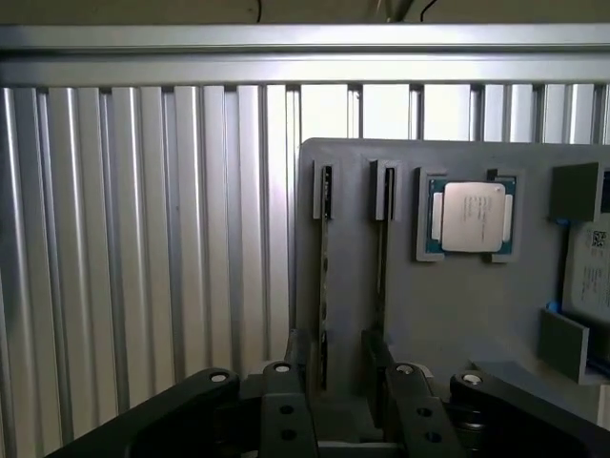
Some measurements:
How far from the ram @ x=324, y=278 is the processor chip @ x=471, y=217? (Unit: cm)
Answer:
9.6
Compute the norm of the vector from the grey holder @ x=448, y=314 to point x=249, y=284. (Unit: cm)
Answer:
13.3
Range to the ram @ x=324, y=278? (Unit: cm)
Answer:
23.5
Where along the depth axis is the processor chip @ x=471, y=217, counting from the camera? (Unit: cm)
Answer:
22.6
How far away does the grey holder @ x=448, y=314 sit from the point where this was shot? (Unit: cm)
Answer:
24.5
how far apart point x=344, y=387 and point x=50, y=301
(Unit: cm)
Answer:
20.6
What's the range from the camera to point x=307, y=279? (Unit: cm)
Answer:
24.5
